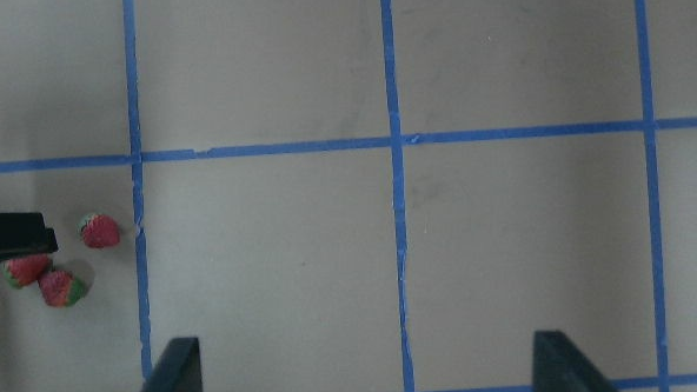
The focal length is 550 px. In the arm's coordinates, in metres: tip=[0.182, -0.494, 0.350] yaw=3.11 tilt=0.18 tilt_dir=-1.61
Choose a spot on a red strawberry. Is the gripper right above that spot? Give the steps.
Red strawberry: pixel (20, 271)
Where the gripper would land: (340, 239)
Offset right in the picture ≈ -0.284 m
Offset up in the picture ≈ -0.018 m
Picture right, in the arm's axes = (cos(yaw), sin(yaw)) = (cos(3.11), sin(3.11)) = (-1.000, 0.032)
Picture up, in the arm's axes = (-sin(yaw), cos(yaw)) = (-0.032, -1.000)
Move = offset right × picture right + offset up × picture up = -0.284 × (-1.000, 0.032) + (-0.018) × (-0.032, -1.000) = (0.285, 0.009) m
Target = tip + move = (0.182, -0.494) + (0.285, 0.009) = (0.467, -0.485) m
Distance to move = √(0.285² + 0.009²) = 0.285 m
Lined up (within 0.02 m)? 0.285 ≥ 0.02, so no
